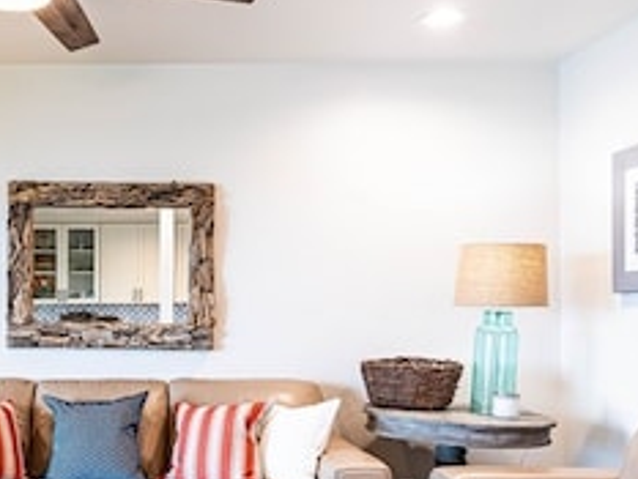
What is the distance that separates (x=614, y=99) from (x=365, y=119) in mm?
1048

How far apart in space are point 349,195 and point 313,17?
96 centimetres

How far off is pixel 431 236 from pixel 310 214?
1.98ft

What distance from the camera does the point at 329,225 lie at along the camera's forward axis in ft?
13.5

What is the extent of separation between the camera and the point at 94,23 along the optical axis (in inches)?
132

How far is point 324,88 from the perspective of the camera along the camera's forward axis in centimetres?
418

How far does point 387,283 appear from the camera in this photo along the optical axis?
4.14m

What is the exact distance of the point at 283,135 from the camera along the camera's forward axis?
4.12 meters

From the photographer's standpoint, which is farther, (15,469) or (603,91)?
(603,91)

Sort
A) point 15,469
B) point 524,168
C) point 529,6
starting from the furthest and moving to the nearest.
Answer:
point 524,168, point 529,6, point 15,469

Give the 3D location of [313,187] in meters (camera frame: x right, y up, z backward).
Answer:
(-0.06, 0.25, -4.13)

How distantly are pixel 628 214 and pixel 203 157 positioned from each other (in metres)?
1.86

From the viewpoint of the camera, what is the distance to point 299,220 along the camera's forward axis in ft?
13.4

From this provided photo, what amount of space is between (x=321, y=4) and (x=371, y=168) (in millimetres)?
1033

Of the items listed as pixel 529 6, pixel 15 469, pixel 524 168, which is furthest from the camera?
pixel 524 168

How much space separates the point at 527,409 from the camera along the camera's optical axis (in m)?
4.17

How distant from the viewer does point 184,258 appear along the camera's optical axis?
389 cm

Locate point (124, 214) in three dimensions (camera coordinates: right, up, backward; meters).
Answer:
(-0.96, 0.13, -3.84)

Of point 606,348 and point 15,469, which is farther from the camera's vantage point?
point 606,348

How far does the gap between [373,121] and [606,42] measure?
3.32ft

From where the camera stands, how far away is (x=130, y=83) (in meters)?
3.95

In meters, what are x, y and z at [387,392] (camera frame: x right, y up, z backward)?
(0.29, -0.70, -3.68)
